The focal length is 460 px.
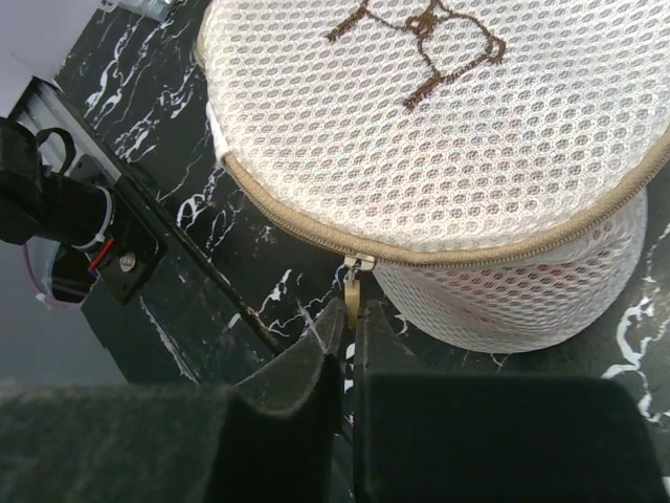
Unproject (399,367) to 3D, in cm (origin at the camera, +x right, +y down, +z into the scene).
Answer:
(1.2, 2.2, 8.4)

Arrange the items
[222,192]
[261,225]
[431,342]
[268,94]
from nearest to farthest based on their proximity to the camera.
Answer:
[268,94] → [431,342] → [261,225] → [222,192]

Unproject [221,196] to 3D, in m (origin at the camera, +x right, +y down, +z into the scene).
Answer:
(-0.097, -0.048, 0.405)

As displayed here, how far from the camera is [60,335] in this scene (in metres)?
0.481

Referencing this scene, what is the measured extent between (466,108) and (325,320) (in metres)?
0.076

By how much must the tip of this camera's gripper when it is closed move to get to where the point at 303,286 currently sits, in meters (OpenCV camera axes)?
(-0.029, 0.007, 0.186)

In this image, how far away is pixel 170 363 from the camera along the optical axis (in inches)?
15.27

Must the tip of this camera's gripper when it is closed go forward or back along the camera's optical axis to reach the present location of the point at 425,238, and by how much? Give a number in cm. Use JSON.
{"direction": "back", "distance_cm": 2.2}

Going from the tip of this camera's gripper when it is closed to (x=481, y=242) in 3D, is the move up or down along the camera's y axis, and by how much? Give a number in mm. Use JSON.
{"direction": "up", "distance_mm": 22}

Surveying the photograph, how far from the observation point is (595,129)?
12.2 centimetres

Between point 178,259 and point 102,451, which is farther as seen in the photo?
point 178,259

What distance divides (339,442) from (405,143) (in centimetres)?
8.7

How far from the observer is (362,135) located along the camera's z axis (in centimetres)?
14.1

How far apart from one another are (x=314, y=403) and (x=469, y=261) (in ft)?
0.238

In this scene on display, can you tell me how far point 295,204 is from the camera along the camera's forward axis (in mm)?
138

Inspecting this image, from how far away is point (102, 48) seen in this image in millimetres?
587

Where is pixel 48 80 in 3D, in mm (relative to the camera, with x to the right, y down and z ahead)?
(-382, -229, 643)

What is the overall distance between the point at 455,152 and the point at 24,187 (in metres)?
0.376

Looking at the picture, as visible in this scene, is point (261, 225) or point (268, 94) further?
point (261, 225)

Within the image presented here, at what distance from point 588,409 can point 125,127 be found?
0.561 meters

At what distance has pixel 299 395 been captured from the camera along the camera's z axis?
7.2 cm

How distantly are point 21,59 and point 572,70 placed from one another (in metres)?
0.714

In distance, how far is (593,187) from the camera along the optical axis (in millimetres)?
118

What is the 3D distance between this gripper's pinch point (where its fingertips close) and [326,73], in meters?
0.078

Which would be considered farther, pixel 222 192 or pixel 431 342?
pixel 222 192

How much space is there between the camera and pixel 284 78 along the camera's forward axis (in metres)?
0.151

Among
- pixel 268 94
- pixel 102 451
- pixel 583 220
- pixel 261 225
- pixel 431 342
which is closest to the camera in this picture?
pixel 102 451
